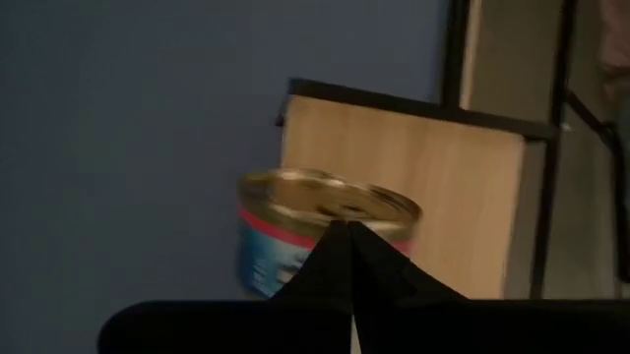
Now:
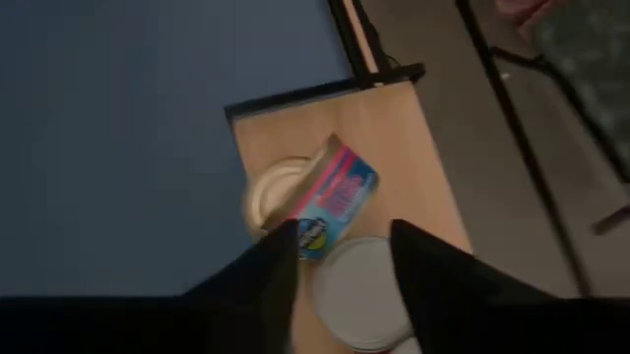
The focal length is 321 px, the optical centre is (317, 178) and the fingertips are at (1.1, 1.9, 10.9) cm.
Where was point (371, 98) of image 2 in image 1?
[469, 136]
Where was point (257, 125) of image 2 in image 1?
[320, 110]
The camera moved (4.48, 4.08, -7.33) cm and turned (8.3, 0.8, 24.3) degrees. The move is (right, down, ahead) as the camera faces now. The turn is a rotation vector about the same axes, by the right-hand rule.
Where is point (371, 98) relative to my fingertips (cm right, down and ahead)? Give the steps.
Match in image 1: (469, 136)
Lens distortion: small
With the camera's turn undone = (469, 136) rotated by (-8.3, -0.8, -24.3) degrees = (440, 125)
Disparity in x = 440 - 371 = 69 px
Pixels from centre = 440 - 317 = 123 px
Depth = (focal length · move right - pixels from centre · move ahead) / disparity = (321 · 4.48 - 123 · (-7.33)) / 69 = (1438.08 - (-901.59)) / 69 = 2339.67 / 69 = 33.9 cm
Right of the camera = (x - centre x) · depth / focal length = (371 - 317) · 33.9 / 321 = 5.7 cm
Down from the camera = (y - centre y) · depth / focal length = (98 - 178) · 33.9 / 321 = -8.4 cm
From the fingertips = (right, down, depth) - fingertips = (5.7, -8.4, 33.9) - (1.1, 1.9, 10.9) = (4.6, -10.3, 23.0) cm
Between the fingers? no
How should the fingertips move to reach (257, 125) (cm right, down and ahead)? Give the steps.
Match in image 1: (320, 110)
Lens distortion: small
With the camera's turn undone = (320, 110) rotated by (-8.3, -0.8, -24.3) degrees = (298, 162)
Disparity in x = 298 - 257 = 41 px
Pixels from centre = 298 - 317 = -19 px
Depth = (focal length · move right - pixels from centre · move ahead) / disparity = (321 · 4.48 - (-19) · (-7.33)) / 41 = (1438.08 - 139.27) / 41 = 1298.81 / 41 = 31.7 cm
Right of the camera = (x - centre x) · depth / focal length = (257 - 317) · 31.7 / 321 = -5.9 cm
Down from the camera = (y - centre y) · depth / focal length = (125 - 178) · 31.7 / 321 = -5.2 cm
From the fingertips = (right, down, depth) - fingertips = (-5.9, -5.2, 31.7) - (1.1, 1.9, 10.9) = (-7.0, -7.1, 20.8) cm
Between the fingers? no
